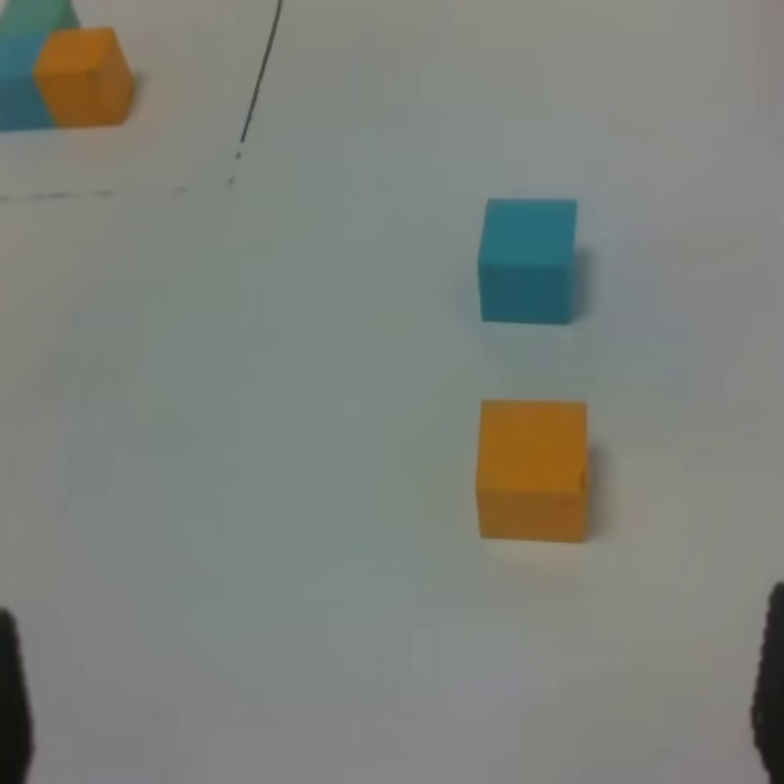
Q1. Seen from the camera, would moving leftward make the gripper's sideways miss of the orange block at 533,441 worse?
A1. yes

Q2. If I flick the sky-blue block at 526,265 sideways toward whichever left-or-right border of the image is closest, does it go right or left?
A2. right

